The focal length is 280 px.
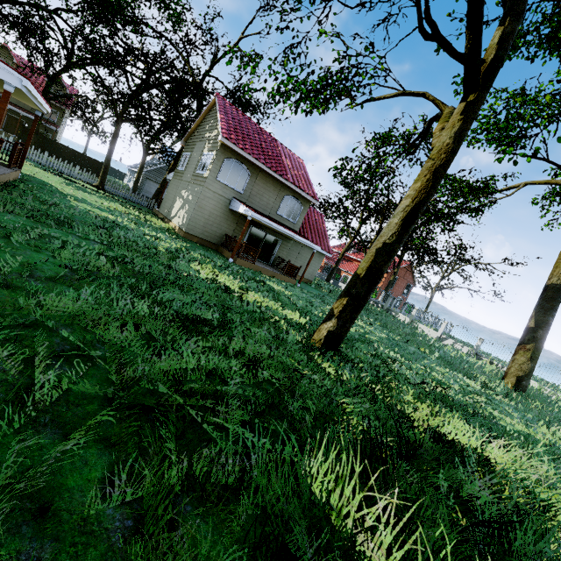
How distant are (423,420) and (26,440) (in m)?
6.64

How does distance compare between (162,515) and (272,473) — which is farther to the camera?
(272,473)

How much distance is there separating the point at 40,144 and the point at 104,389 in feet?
141

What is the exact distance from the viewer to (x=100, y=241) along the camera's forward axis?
8.00m

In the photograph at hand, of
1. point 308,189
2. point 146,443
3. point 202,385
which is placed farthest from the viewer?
point 308,189

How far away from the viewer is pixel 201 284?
838 cm

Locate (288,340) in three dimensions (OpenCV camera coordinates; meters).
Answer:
(0.21, 1.50, 7.01)

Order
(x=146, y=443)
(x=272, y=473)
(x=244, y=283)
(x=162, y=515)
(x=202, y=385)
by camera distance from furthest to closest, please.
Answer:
1. (x=244, y=283)
2. (x=202, y=385)
3. (x=272, y=473)
4. (x=146, y=443)
5. (x=162, y=515)

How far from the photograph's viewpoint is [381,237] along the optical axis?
25.1ft

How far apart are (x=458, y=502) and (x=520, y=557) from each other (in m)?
0.74

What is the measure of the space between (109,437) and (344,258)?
56714 mm

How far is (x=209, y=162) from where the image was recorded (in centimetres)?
1722

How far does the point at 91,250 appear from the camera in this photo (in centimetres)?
690

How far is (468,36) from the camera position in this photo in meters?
6.96

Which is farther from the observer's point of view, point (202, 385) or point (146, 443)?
point (202, 385)

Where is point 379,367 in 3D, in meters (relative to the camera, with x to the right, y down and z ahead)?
(3.02, 2.67, 8.59)

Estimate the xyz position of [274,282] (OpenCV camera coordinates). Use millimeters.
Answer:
(-322, 124, 15828)

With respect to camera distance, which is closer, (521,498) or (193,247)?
(521,498)

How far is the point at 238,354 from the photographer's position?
5066 millimetres

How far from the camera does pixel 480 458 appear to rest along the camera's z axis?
4691 mm

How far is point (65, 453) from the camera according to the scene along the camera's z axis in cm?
211

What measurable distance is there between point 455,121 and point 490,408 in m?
9.67

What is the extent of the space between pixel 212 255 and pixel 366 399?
1194 cm
